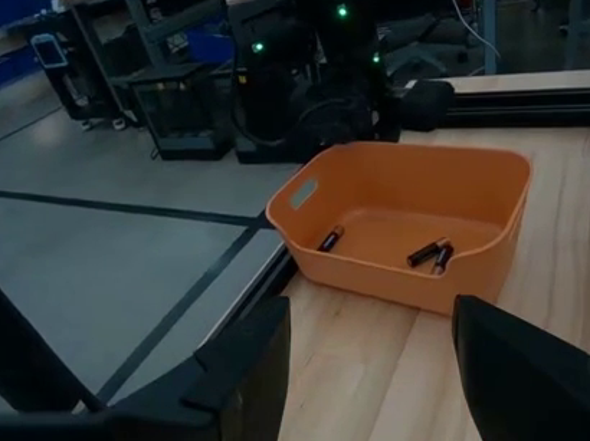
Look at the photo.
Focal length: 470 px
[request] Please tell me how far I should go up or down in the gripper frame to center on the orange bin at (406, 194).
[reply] 6.5 centimeters down
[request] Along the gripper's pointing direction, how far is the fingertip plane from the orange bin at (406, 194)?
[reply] Approximately 35.6 centimeters
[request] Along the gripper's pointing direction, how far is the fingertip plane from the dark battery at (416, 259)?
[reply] Approximately 28.9 centimeters
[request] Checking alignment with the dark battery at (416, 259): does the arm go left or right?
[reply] Right
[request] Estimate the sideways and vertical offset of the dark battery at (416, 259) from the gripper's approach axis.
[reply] 7.0 centimeters to the right / 10.7 centimeters down
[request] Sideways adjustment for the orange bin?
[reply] 6.9 centimeters to the right
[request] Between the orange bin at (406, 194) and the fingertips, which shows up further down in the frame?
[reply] The fingertips
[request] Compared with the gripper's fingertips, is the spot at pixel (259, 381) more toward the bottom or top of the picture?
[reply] Bottom
